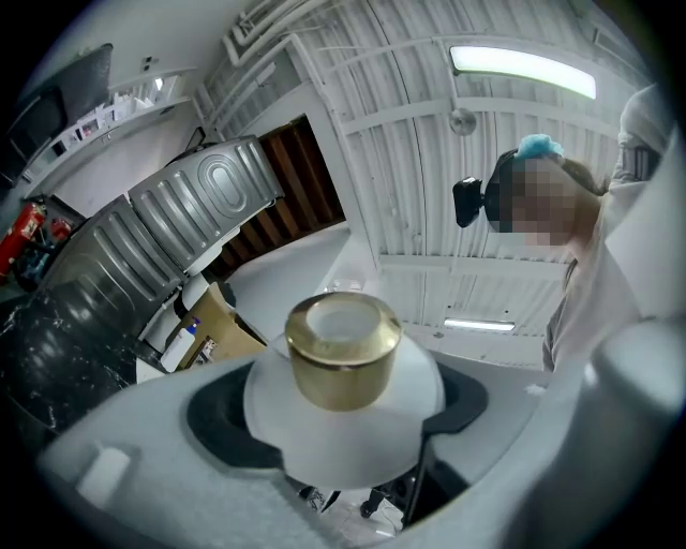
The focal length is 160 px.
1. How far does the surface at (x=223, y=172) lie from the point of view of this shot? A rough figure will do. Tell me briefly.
The surface at (x=223, y=172) has a depth from the camera of 28 in.
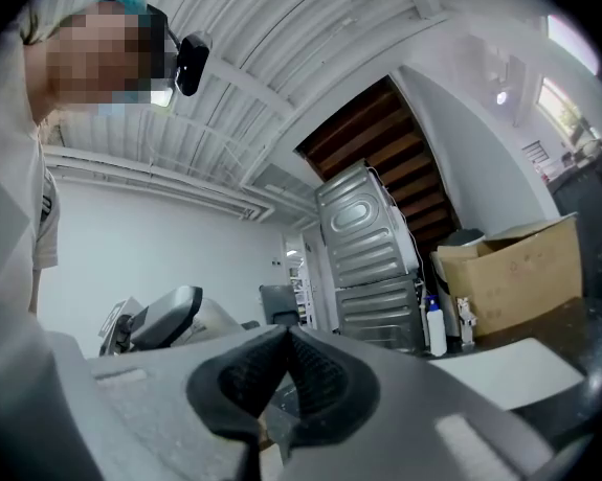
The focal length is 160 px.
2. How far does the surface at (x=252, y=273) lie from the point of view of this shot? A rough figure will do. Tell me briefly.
The surface at (x=252, y=273) has a depth from the camera of 90 in.
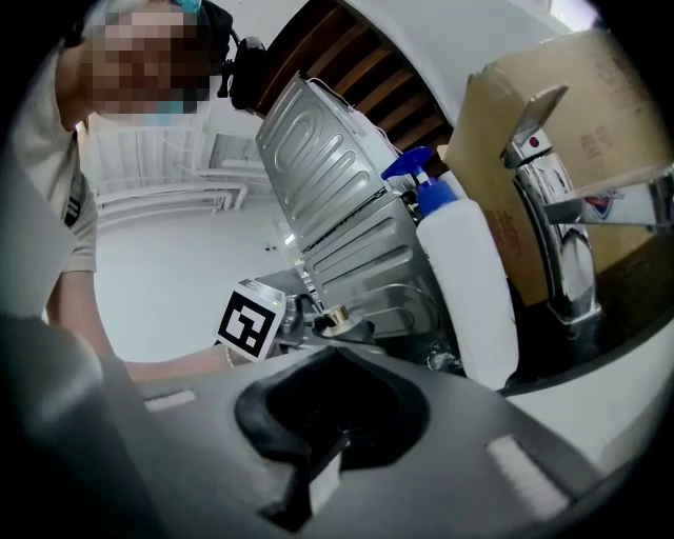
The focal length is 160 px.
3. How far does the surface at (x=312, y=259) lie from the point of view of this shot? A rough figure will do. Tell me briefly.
The surface at (x=312, y=259) has a depth from the camera of 28 in.
